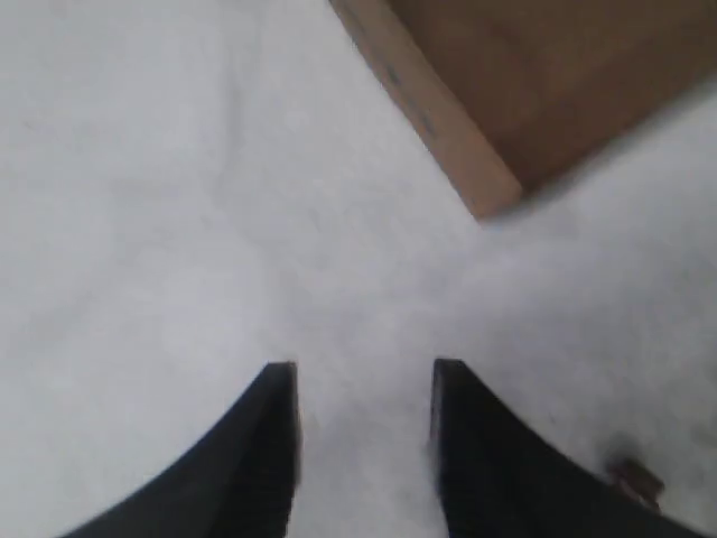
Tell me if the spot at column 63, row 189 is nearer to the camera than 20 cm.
No.
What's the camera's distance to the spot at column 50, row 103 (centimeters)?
Maybe 25.7 cm.
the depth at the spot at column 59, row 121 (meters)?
Estimated at 0.255 m.
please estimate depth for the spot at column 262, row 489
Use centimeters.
8.3 cm.
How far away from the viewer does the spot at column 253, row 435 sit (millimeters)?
The spot at column 253, row 435 sits about 85 mm away.
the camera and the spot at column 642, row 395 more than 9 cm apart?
Yes.
